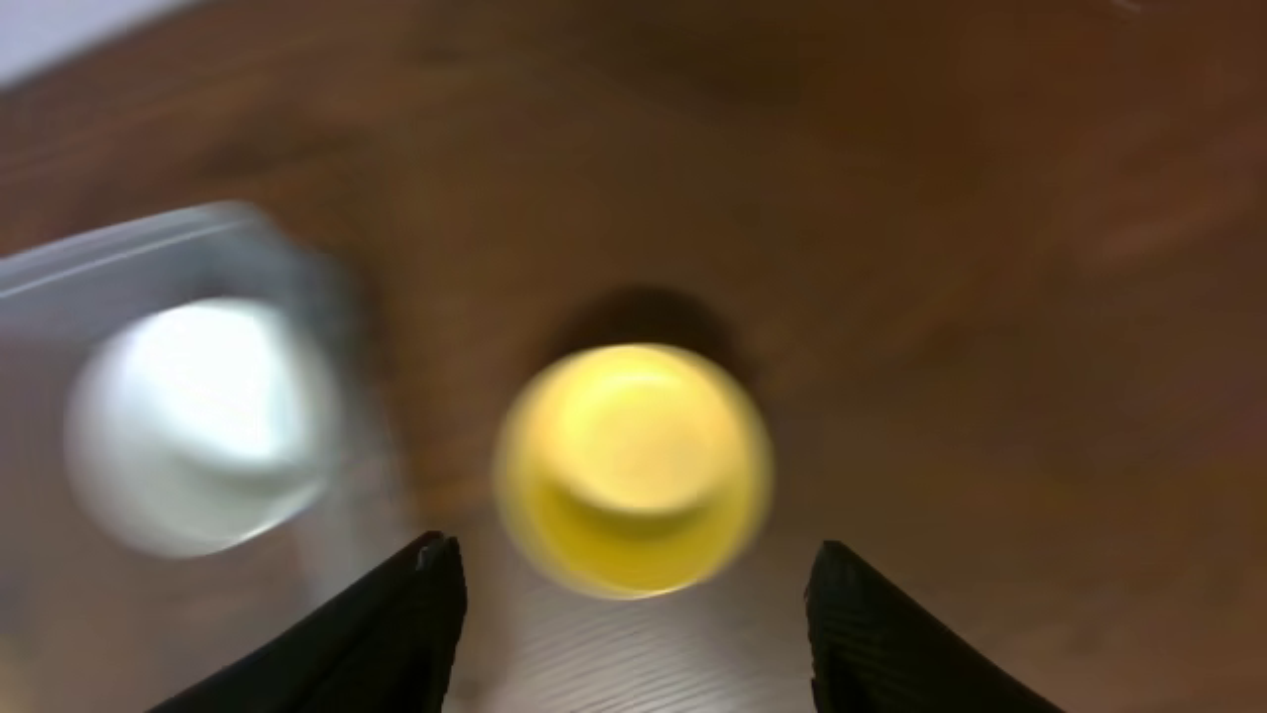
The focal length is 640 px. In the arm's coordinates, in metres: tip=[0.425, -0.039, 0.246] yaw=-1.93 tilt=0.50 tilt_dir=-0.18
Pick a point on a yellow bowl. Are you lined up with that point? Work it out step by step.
Yellow bowl: at (630, 466)
Spot straight below the gripper: (675, 446)
Offset right in the image ≈ -0.025 m
Offset up in the image ≈ -0.011 m
Image right, in the arm's axes = (cos(yaw), sin(yaw)) = (cos(-1.93), sin(-1.93)) = (-0.352, -0.936)
Image up, in the arm's axes = (-sin(yaw), cos(yaw)) = (0.936, -0.352)
Move = offset right * image right + offset up * image up = -0.025 * (-0.352, -0.936) + (-0.011) * (0.936, -0.352) = (-0.001, 0.027) m
Goal = tip + move = (0.425, -0.039) + (-0.001, 0.027) = (0.424, -0.012) m
Length of the move = sqrt((-0.001)^2 + 0.027^2) = 0.027 m
Lined up (within 0.02 m)? 0.027 >= 0.02, so no
